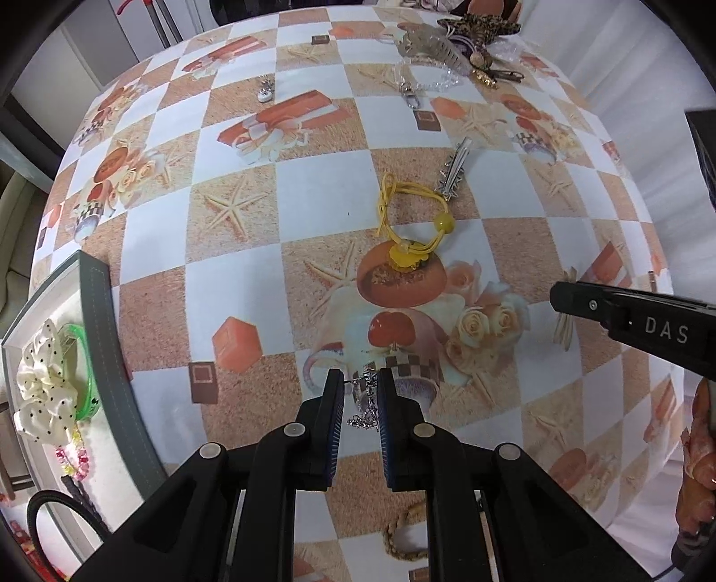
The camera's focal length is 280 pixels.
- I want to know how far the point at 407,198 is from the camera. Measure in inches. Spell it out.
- Seven inches.
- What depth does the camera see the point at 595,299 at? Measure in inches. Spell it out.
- Four inches.
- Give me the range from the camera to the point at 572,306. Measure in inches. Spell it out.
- Five inches.
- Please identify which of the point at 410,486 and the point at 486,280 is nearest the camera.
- The point at 410,486.
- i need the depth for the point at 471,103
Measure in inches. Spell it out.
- Eight inches.
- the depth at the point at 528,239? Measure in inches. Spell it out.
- Seven inches.
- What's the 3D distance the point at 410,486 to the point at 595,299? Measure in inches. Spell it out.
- Five inches.
